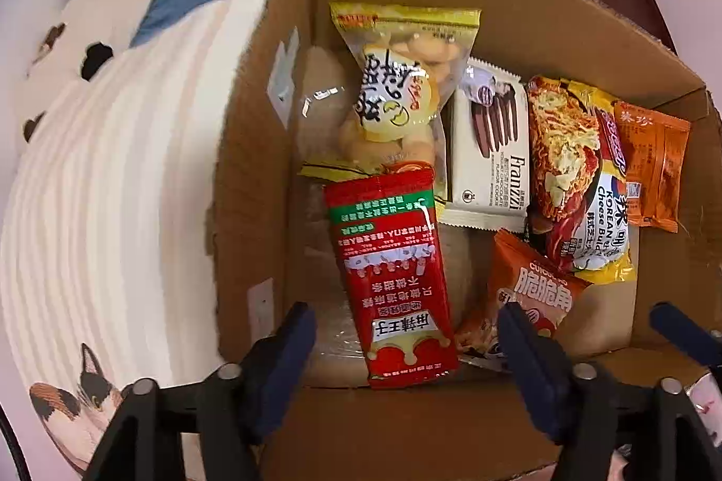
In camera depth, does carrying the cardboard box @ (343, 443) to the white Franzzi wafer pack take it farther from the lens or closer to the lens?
farther
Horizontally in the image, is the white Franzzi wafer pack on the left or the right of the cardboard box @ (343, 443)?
right
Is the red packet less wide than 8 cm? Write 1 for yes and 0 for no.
1
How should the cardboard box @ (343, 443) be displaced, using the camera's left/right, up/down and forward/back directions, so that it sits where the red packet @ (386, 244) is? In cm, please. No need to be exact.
right: 2 / up: 10 / forward: 5
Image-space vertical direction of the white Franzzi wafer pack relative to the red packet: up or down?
up
